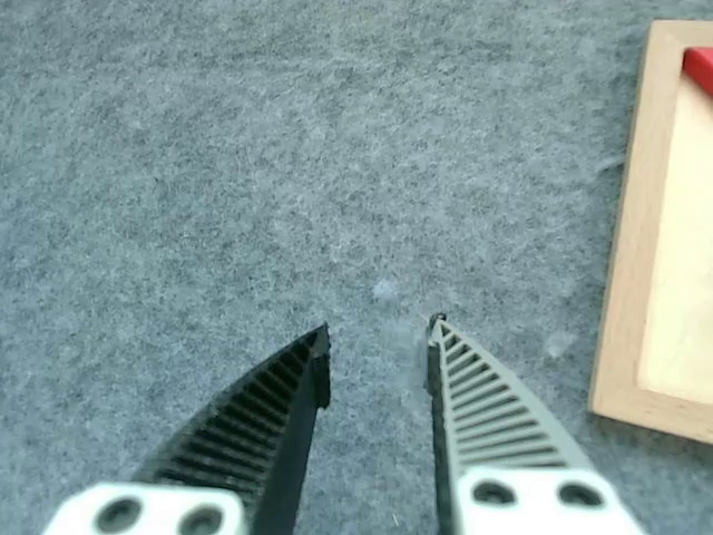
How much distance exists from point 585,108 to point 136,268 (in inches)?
6.57

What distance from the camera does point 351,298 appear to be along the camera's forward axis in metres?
0.165

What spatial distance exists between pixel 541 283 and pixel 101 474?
0.524 feet

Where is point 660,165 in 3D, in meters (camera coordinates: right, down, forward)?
(0.089, -0.030, 0.147)

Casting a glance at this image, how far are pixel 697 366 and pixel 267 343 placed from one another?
0.406ft

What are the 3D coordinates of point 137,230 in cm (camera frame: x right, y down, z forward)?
(-8.4, -1.5, 19.6)

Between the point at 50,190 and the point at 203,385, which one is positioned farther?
the point at 50,190

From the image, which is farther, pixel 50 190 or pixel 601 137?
pixel 50 190

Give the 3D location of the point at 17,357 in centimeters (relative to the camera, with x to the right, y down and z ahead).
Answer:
(-13.2, 3.5, 19.6)

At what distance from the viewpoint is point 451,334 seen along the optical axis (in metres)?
0.119

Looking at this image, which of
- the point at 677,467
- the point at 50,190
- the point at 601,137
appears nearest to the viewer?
the point at 677,467

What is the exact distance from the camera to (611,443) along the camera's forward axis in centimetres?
13.6

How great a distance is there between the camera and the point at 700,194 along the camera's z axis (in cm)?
14.3

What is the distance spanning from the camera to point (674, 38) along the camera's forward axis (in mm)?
152

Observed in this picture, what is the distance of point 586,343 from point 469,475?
3.30 inches

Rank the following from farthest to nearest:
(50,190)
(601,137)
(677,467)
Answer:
(50,190), (601,137), (677,467)

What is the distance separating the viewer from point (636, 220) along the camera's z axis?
14.5cm

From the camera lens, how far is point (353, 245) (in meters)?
0.170

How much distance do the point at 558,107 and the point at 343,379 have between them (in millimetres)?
111

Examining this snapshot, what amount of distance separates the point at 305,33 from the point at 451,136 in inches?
2.95

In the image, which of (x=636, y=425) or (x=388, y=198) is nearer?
(x=636, y=425)

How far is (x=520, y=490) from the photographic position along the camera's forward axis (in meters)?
0.073

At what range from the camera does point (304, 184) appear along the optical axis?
18.1 cm
